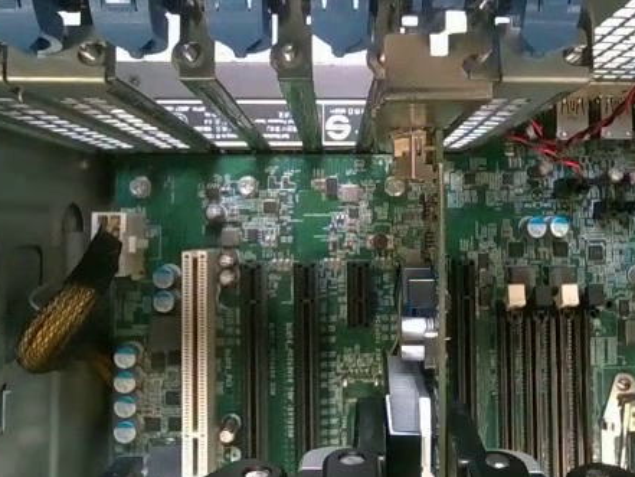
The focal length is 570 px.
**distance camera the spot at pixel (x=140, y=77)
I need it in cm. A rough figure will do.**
13 cm

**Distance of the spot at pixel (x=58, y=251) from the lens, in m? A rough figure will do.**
0.20 m

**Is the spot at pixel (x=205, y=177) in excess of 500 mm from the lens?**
no

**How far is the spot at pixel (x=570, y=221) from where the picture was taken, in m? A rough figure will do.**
0.22 m

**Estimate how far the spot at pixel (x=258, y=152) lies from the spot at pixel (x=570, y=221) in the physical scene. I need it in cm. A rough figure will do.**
13 cm

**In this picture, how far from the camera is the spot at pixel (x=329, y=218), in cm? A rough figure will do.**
23 cm

